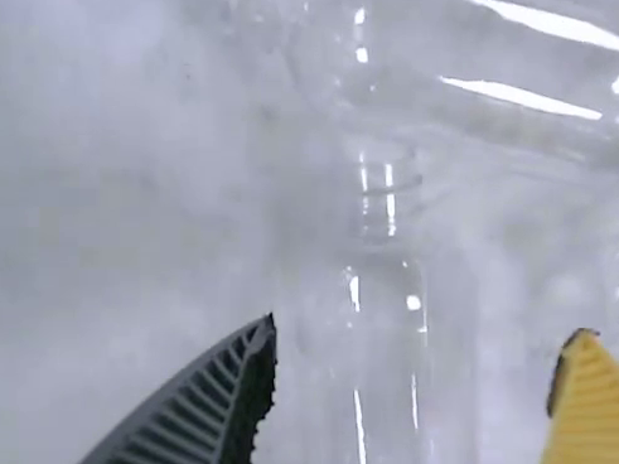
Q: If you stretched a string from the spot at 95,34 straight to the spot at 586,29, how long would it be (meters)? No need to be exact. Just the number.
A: 0.11
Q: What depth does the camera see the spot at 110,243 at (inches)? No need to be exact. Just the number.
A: 6
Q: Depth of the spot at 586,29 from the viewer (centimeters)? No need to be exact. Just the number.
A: 13
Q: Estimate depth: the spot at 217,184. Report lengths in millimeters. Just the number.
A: 142
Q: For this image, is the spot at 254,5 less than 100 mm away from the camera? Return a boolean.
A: False
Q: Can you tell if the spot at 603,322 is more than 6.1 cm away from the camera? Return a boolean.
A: True
